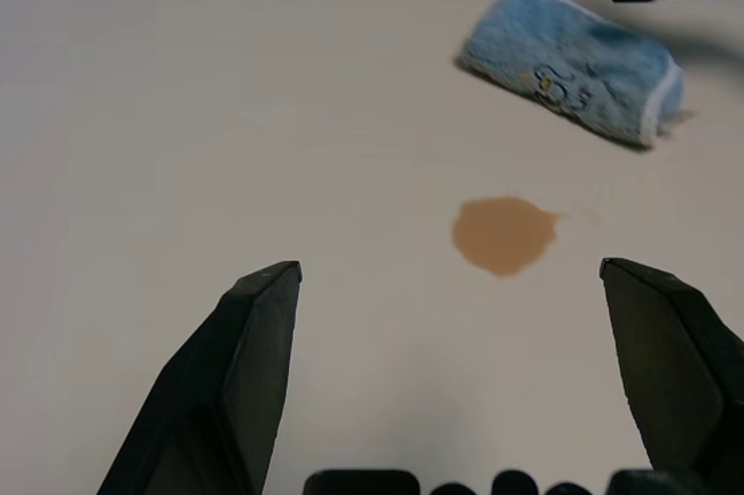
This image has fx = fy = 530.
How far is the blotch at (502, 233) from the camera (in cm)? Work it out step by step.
Physical size ≈ 5.0 cm
Opposite edges: (458, 214), (544, 252)
Size in the image = √((544 − 458)² + (252 − 214)²) = 94 px
Depth = focal length × physical size / size in the image = 530 × 5.0 / 94 = 28.2 cm
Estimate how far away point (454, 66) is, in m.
0.390
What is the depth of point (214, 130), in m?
0.296
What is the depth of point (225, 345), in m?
0.085
